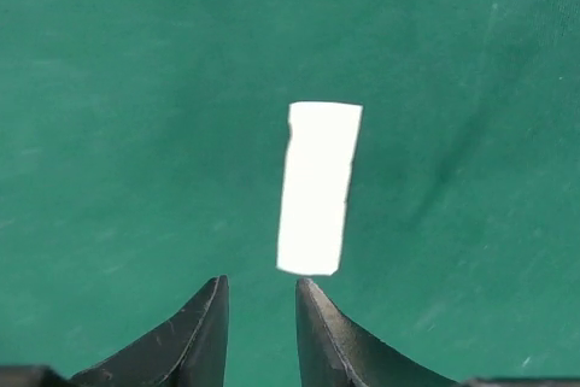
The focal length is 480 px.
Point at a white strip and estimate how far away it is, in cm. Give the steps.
Location: (323, 128)
Edges: (284, 183), (346, 192)
Size in the image = √((346 − 284)² + (192 − 183)²) = 63 px
Actual size ≈ 2.4 cm
Depth = focal length × actual size ÷ size in the image = 480 × 2.4 ÷ 63 = 18.3 cm
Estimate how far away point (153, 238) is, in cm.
20.0
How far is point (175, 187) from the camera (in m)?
0.189
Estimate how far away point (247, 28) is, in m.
0.159
